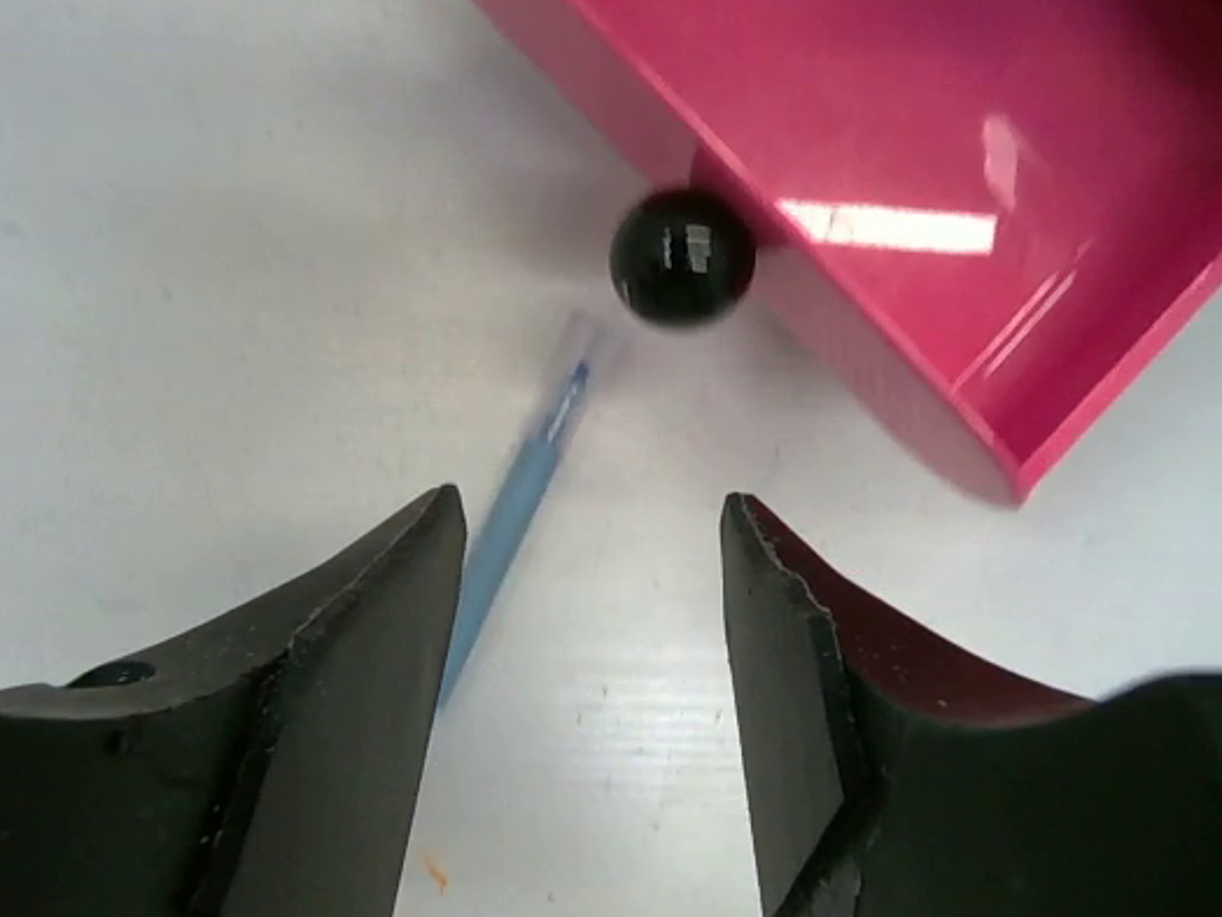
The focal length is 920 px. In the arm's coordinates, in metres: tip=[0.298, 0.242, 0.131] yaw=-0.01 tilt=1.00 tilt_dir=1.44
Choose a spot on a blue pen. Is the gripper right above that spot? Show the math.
Blue pen: pixel (579, 360)
Going straight down, the gripper lands at: (534, 512)
Error right in the picture ≈ 0.013 m
Error up in the picture ≈ 0.043 m
Picture right, in the arm's axes = (cos(yaw), sin(yaw)) = (cos(-0.01), sin(-0.01)) = (1.000, -0.010)
Picture up, in the arm's axes = (-sin(yaw), cos(yaw)) = (0.010, 1.000)
Move = error right · picture right + error up · picture up = 0.013 · (1.000, -0.010) + 0.043 · (0.010, 1.000) = (0.013, 0.043) m
Target = tip + move = (0.298, 0.242) + (0.013, 0.043) = (0.311, 0.285) m
Length of the move = √(0.013² + 0.043²) = 0.045 m
Lined up (within 0.02 m)? 0.045 ≥ 0.02, so no
